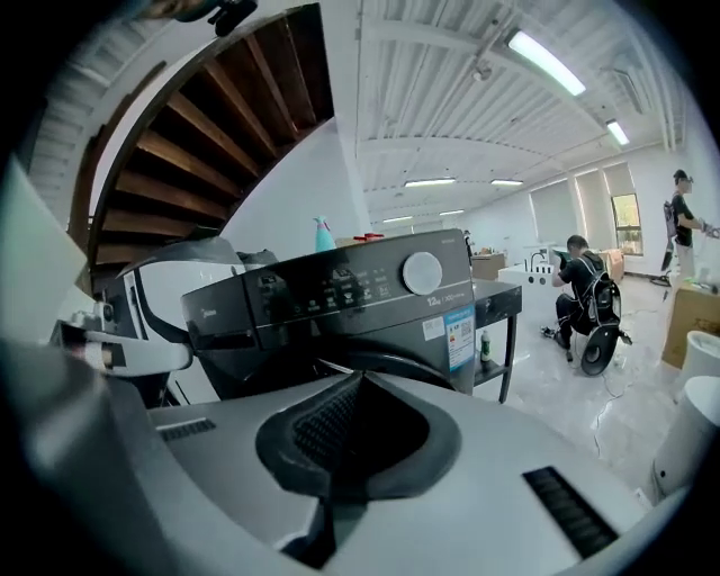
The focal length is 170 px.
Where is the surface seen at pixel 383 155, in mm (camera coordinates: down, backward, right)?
(-2295, -2464, 346)

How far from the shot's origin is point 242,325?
0.830 feet

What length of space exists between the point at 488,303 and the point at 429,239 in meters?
0.677

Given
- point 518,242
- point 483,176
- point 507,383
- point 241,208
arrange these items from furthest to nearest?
point 518,242 → point 483,176 → point 241,208 → point 507,383

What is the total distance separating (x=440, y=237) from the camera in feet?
0.842

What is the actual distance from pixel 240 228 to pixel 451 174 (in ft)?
14.661

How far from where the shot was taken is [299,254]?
164.2cm

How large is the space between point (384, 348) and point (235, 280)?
0.270 m

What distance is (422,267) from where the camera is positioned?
9.49 inches

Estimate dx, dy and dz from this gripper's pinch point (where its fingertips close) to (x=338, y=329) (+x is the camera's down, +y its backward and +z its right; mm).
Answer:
(8, -150, -31)

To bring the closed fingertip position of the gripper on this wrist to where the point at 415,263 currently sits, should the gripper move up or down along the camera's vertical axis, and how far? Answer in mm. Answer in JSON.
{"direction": "up", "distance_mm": 90}

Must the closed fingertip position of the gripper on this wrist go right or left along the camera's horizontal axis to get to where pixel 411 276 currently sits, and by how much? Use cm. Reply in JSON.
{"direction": "right", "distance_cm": 7.7}

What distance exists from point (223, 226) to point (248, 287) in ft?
6.190

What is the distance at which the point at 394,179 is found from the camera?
3.401 metres

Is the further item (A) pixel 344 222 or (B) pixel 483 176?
(B) pixel 483 176

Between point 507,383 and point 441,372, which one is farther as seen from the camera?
point 507,383

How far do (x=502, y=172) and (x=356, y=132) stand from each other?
4.139m

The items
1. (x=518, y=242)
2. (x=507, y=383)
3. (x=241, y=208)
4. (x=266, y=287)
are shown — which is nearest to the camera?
(x=266, y=287)

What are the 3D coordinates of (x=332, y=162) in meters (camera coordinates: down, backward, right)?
(-1.340, -1.534, -0.321)

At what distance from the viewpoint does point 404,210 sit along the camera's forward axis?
4.890 metres

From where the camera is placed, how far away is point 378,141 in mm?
2035

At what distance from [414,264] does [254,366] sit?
0.324m

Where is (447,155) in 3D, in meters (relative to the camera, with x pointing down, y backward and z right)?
(-2.557, -2.554, 1.611)

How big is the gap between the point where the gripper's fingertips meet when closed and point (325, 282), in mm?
163

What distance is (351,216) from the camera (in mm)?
1684

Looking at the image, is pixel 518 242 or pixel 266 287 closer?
pixel 266 287

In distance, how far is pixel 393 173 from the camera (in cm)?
313.4
